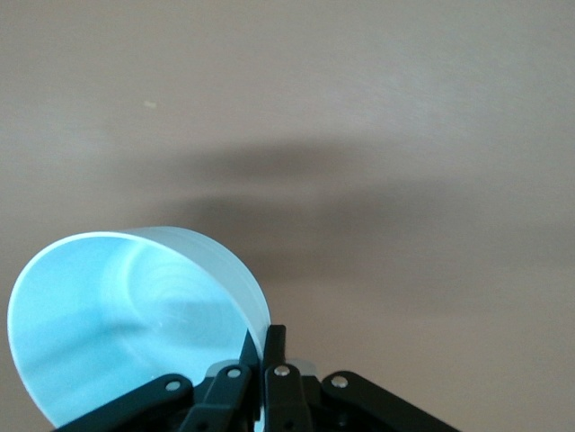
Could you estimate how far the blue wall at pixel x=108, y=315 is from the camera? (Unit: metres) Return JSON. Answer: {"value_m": 0.180}
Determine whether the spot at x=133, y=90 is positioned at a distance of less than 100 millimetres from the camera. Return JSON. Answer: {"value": false}
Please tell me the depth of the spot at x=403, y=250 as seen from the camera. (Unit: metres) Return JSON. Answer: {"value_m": 0.299}
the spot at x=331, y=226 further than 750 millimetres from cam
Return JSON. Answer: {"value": false}
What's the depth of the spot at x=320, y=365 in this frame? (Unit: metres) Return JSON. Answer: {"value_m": 0.334}
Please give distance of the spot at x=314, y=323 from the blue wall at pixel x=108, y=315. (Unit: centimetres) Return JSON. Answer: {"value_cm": 19.2}
